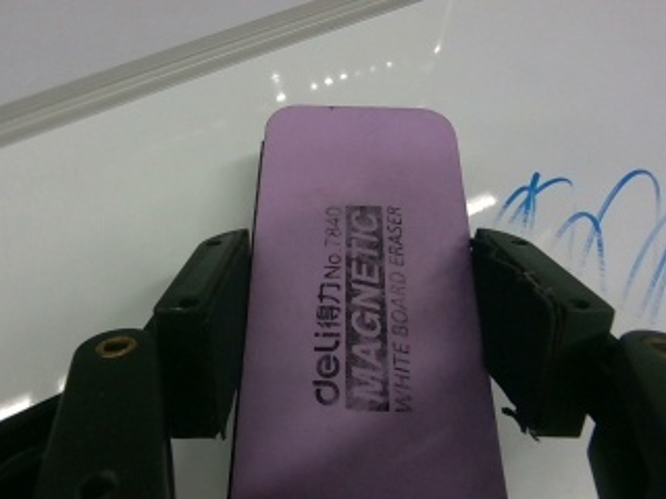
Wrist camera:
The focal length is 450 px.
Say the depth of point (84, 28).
184 mm
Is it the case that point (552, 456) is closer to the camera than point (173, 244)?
Yes
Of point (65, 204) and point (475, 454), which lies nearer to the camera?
Point (475, 454)
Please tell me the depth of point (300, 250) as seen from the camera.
89 mm
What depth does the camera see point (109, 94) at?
155 mm
